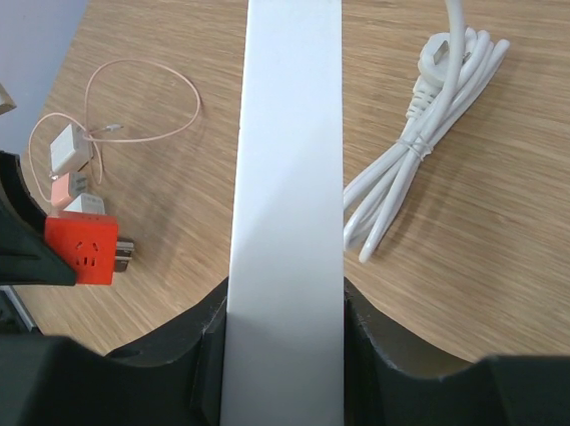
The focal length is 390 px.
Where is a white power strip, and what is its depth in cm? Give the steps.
Pixel: (292, 200)
Edge pixels: (231, 240), (342, 240)
Size in pixels = 342 − 231 = 111 px
Actual size ≈ 3.0 cm
Depth = focal length × actual size / size in pixels = 390 × 3.0 / 111 = 10.5 cm
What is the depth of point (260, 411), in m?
0.098
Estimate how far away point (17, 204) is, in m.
0.368
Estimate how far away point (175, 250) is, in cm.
41.7
